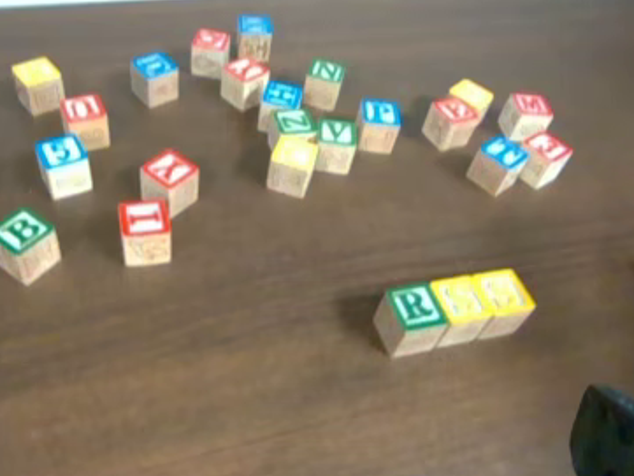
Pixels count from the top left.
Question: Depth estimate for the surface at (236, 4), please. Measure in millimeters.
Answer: 614

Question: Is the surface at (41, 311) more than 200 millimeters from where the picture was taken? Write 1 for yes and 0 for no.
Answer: 1

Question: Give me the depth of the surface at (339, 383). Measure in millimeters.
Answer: 343

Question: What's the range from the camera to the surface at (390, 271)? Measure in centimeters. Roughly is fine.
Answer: 41

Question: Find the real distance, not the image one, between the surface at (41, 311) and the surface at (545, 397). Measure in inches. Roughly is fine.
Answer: 12

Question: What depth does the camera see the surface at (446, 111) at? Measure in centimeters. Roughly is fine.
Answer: 49

